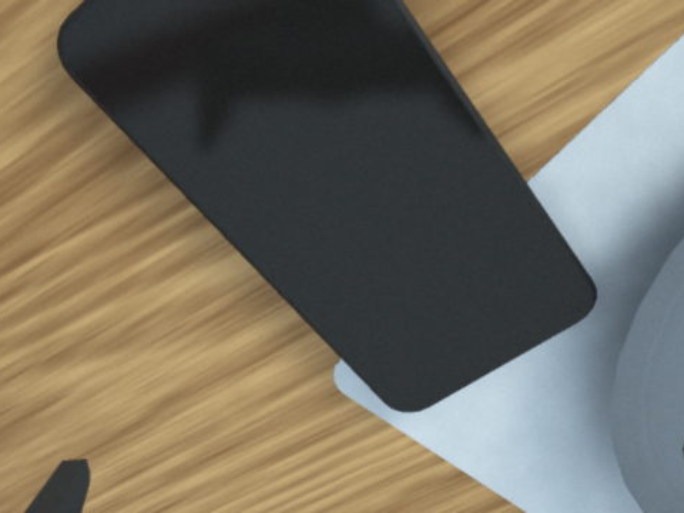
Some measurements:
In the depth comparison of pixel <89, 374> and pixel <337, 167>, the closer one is pixel <337, 167>.
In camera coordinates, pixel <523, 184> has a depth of 188 millimeters.
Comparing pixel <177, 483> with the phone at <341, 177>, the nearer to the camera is the phone at <341, 177>.
